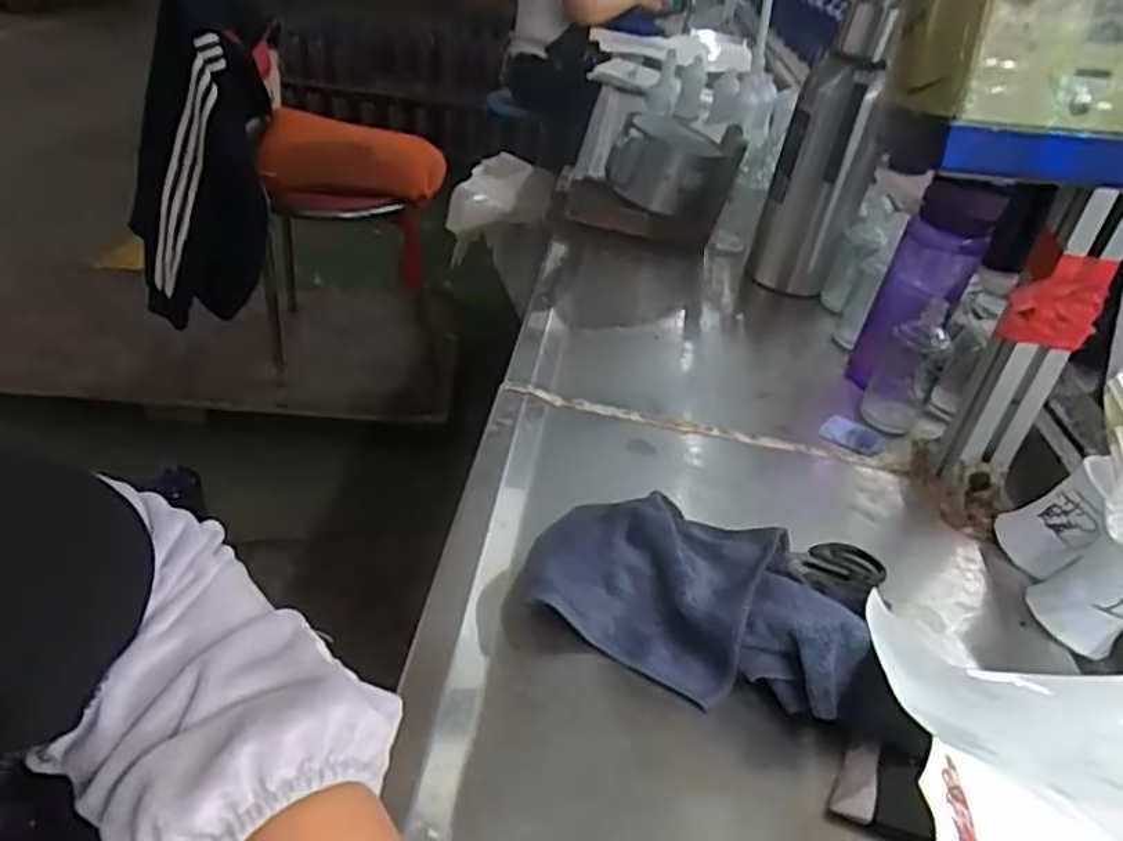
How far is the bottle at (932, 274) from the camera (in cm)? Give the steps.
Opposite edges: (957, 178), (863, 388)
True size ≈ 21.6 cm
Apparent size = √((957 - 863)² + (388 - 178)²) = 230 px
Focal length ≈ 790 px
Depth = focal length × true size / apparent size = 790 × 21.6 / 230 = 74.2 cm
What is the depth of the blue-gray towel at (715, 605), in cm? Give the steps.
Opposite edges: (538, 536), (848, 690)
True size ≈ 21.3 cm
Apparent size = √((848 - 538)² + (690 - 536)²) = 346 px
Depth = focal length × true size / apparent size = 790 × 21.3 / 346 = 48.6 cm
